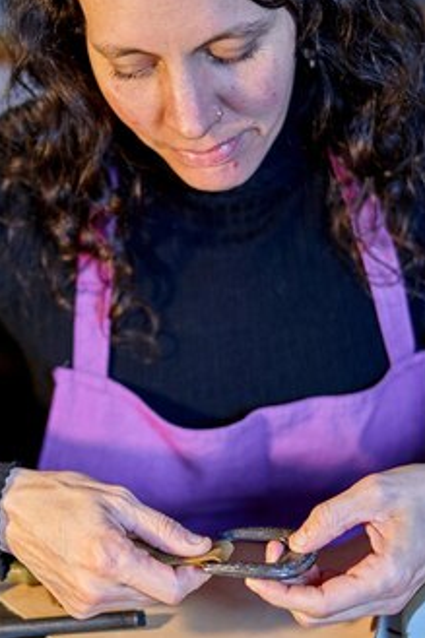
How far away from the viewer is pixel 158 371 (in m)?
1.73

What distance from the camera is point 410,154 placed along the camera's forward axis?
5.47 ft

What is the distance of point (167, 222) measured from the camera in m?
1.73

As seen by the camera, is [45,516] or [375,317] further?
[375,317]

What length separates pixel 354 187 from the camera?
1.70 metres

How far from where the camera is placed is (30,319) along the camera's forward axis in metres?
1.77

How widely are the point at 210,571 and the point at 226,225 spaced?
1.60ft

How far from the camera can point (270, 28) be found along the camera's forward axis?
1461 mm

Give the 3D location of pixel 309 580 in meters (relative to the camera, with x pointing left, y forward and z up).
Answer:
(-0.09, 1.49, -0.23)

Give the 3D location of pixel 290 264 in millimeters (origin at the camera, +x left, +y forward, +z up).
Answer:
(-81, 1738, 57)

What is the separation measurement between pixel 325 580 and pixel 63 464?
367mm

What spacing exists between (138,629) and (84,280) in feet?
1.40

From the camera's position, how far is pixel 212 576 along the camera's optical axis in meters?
1.49

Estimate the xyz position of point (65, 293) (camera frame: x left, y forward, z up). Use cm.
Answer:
(15, 174, 3)

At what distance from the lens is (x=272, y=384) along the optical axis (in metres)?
1.75

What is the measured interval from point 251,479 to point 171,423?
0.11 m

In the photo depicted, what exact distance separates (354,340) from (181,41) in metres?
0.46

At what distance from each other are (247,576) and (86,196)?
51 centimetres

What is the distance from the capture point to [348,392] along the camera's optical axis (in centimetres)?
175

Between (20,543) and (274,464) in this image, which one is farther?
(274,464)

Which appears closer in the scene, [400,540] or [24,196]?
[400,540]
